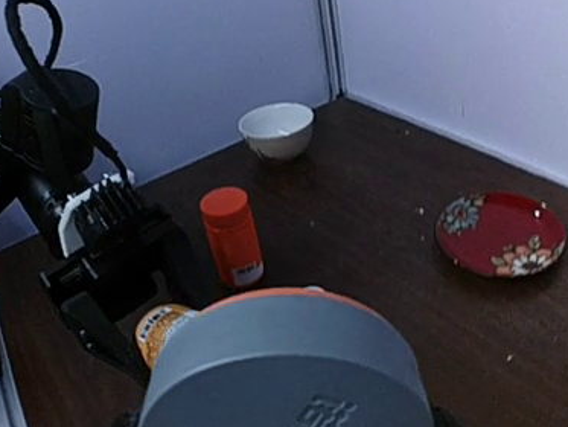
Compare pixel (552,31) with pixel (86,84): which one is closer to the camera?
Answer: Closer: pixel (86,84)
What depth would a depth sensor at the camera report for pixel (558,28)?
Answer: The depth is 578 millimetres.
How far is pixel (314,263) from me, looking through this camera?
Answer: The camera is 607 millimetres from pixel (314,263).
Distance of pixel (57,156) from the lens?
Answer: Looks like 331 millimetres.
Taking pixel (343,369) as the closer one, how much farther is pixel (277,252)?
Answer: Approximately 560 millimetres.
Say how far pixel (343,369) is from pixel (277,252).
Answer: Best guess: 561 millimetres.
